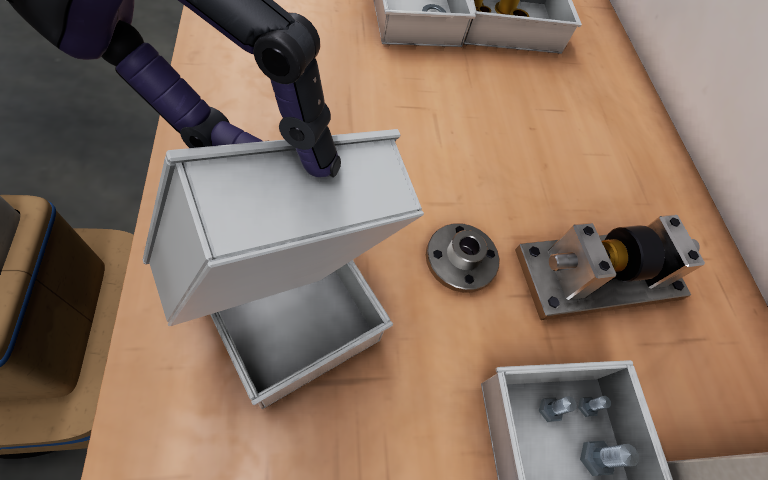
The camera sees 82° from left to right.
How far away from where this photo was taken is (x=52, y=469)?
1046 mm

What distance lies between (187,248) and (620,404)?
37.2 centimetres

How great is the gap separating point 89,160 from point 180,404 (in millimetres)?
1424

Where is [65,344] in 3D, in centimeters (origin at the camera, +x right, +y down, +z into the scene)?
(-65.7, 21.5, 91.5)

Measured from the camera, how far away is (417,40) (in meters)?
0.61

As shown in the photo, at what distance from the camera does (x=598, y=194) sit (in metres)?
0.53

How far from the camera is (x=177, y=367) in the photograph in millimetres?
371

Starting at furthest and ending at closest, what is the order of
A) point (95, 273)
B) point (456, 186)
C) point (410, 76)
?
1. point (95, 273)
2. point (410, 76)
3. point (456, 186)

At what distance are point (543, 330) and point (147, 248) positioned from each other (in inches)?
13.86

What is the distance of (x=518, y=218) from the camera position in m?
0.50

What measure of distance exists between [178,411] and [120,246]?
931 millimetres

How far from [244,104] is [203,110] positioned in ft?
1.08

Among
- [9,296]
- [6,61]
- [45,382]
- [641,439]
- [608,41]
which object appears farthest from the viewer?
[6,61]

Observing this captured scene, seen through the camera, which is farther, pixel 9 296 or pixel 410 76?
pixel 9 296

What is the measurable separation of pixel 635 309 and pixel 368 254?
0.928ft

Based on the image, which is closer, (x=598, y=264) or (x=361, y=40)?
(x=598, y=264)

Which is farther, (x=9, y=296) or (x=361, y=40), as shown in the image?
(x=9, y=296)

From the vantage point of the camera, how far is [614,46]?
0.68m

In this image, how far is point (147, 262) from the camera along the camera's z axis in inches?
11.82

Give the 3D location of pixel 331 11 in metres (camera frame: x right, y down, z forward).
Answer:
(-0.074, -0.322, 0.626)

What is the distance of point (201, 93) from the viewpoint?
0.52 meters

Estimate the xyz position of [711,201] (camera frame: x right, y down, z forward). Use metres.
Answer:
(0.407, -0.048, 0.552)

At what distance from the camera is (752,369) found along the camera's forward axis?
1.465 ft
